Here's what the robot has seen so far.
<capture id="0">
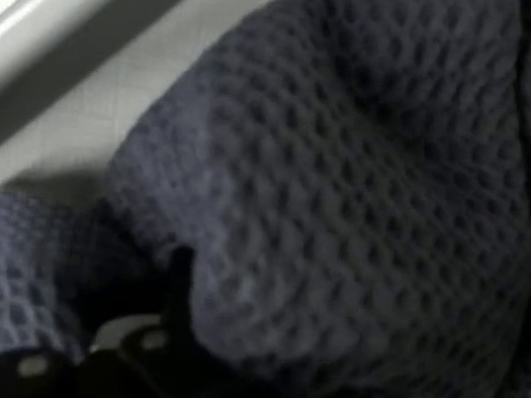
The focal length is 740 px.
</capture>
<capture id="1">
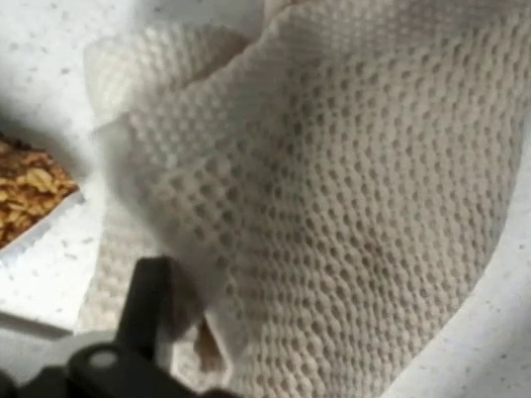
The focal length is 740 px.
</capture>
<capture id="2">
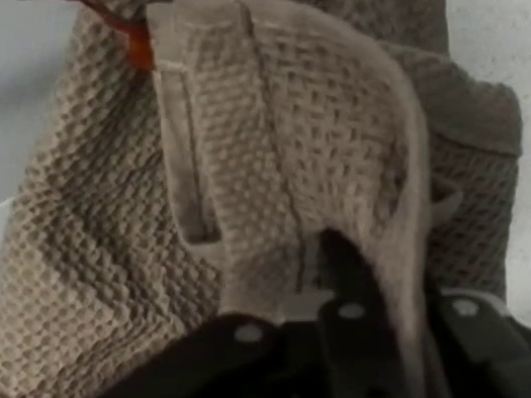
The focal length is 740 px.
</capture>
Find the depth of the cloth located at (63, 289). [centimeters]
16.4 cm

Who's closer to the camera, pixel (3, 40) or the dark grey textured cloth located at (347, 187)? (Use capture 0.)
the dark grey textured cloth located at (347, 187)

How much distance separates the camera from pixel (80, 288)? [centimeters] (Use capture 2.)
16.5 cm

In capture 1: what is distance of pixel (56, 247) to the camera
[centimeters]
22.8 cm

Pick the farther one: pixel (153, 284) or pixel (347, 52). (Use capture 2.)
pixel (153, 284)

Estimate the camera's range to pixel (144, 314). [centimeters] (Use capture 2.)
17.1 cm

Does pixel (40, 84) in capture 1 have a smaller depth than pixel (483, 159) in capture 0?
no

